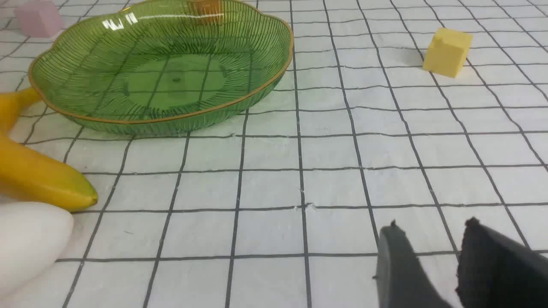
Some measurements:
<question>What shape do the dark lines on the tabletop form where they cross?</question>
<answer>They form squares.</answer>
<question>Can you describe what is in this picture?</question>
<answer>A shallow green dish sits on a white surface with yellow and white objects at the left, small blocks near the top, and dark gripper fingers at the lower right.</answer>
<question>Camera distance of the plate located at 265,85? No need to be exact.</question>
<answer>333 millimeters</answer>
